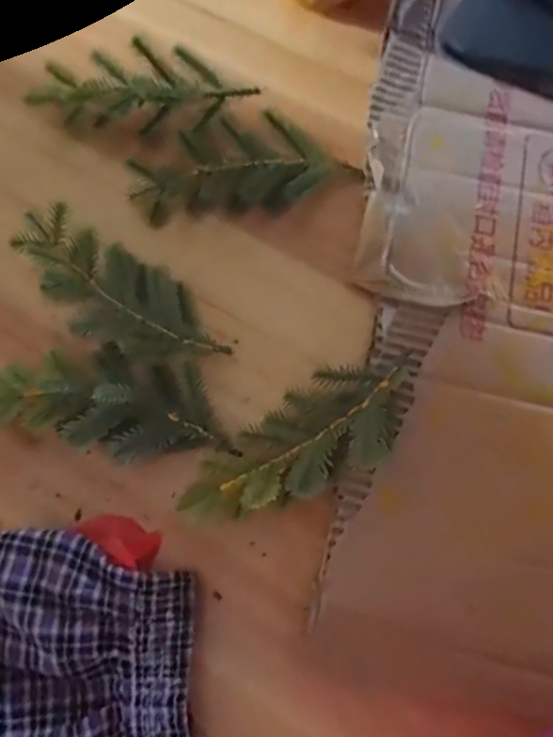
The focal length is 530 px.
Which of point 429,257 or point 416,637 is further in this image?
point 429,257

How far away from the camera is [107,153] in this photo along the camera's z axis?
1.022 ft

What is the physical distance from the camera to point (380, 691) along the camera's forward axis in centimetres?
24.0

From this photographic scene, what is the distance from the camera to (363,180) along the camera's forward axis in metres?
0.30

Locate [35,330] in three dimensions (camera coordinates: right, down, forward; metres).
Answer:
(-0.130, -0.021, 0.287)

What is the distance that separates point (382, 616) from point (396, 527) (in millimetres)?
40

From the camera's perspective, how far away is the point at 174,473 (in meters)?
0.26

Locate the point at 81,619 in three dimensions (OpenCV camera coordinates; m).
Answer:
(-0.083, 0.107, 0.227)

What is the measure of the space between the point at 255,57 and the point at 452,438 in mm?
263

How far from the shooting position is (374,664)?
0.24m

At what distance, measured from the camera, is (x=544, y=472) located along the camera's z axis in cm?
25.7

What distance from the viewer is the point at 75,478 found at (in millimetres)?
265

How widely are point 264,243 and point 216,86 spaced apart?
0.10 meters

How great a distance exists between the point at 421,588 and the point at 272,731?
9.1cm

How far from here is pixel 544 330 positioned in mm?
276

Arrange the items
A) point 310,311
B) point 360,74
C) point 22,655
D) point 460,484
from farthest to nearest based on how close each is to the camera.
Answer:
point 360,74 → point 310,311 → point 460,484 → point 22,655

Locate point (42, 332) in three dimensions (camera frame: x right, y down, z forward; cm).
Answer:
(-12.6, -2.0, 28.7)

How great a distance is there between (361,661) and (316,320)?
16.4cm

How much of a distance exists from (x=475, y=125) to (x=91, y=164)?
22.4 cm

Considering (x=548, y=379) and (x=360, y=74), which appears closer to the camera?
(x=548, y=379)

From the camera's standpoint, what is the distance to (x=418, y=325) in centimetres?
27.7

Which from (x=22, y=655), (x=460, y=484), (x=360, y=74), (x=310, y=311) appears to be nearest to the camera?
(x=22, y=655)
